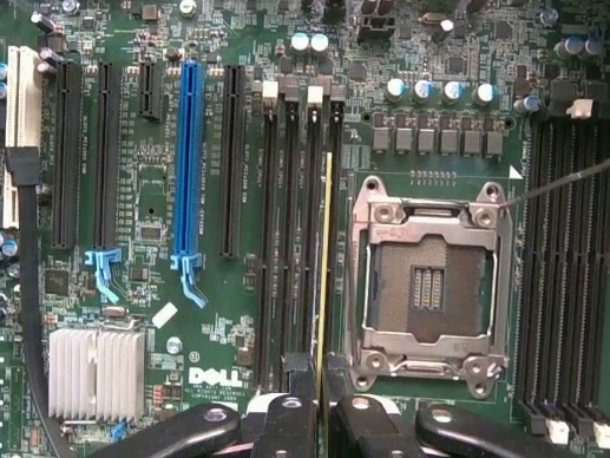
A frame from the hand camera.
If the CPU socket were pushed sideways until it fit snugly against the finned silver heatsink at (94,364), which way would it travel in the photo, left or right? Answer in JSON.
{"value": "left"}

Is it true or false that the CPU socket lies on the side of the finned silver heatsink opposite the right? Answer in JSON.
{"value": "false"}

